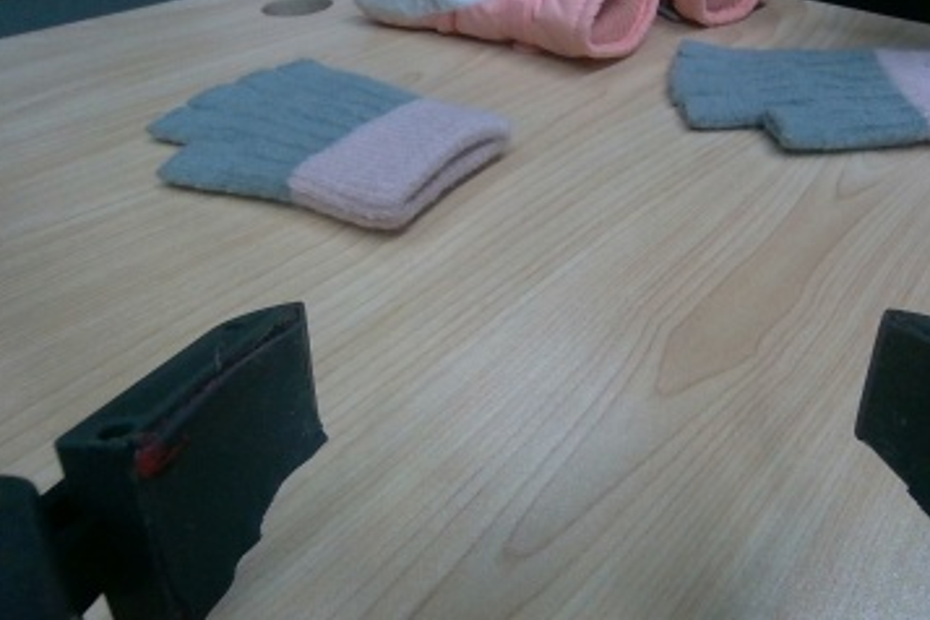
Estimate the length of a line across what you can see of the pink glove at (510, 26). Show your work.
Real span ≈ 15.1 cm
Opposite edges: (407, 26), (647, 26)
Span in pixels = 647 - 407 = 240 px
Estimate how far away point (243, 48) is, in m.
0.350
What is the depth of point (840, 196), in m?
0.223
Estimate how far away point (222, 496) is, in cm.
6.6
